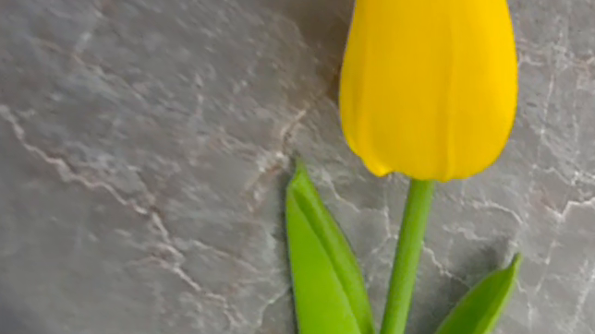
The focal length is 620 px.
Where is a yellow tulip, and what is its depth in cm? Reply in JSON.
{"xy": [430, 72], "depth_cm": 10.4}
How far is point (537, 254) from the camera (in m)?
0.171
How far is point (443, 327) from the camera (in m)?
0.154
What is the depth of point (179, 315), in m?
0.119
